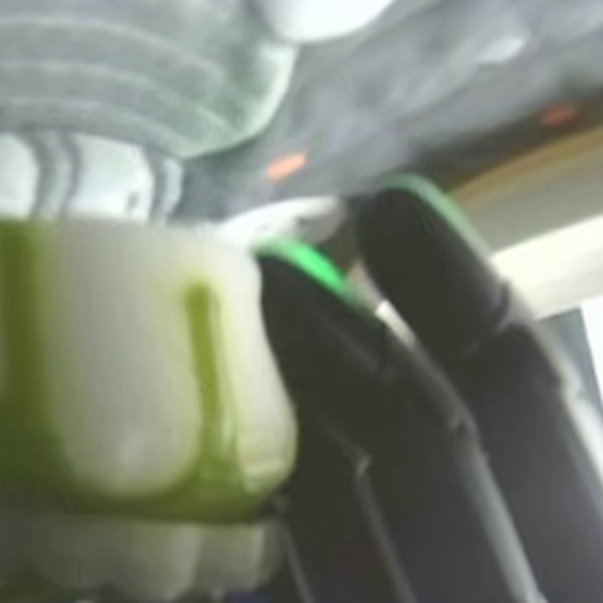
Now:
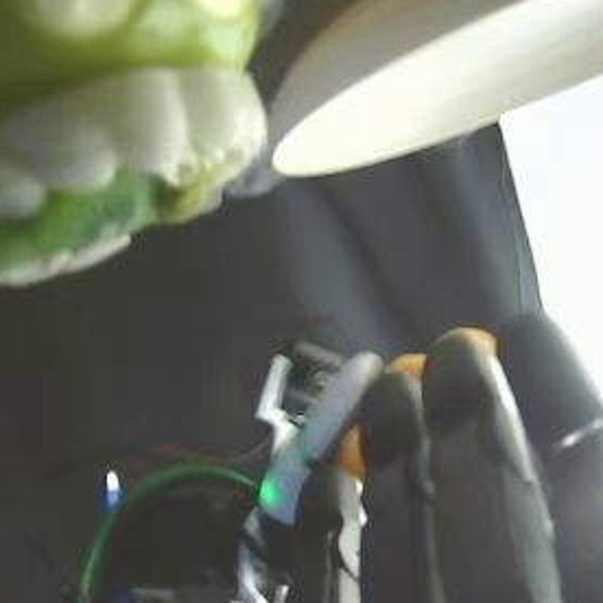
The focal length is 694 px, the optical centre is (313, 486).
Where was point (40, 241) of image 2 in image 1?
moved
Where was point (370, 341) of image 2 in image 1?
hidden
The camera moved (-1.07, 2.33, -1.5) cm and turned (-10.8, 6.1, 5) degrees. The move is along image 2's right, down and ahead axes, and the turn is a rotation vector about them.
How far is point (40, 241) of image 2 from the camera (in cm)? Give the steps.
Same point in image 1: it moved, so can't triangulate
Depth by eye: about 10.6 cm
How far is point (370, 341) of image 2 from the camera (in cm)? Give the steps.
Same point in image 1: hidden, so can't triangulate
Depth by eye: about 72.1 cm
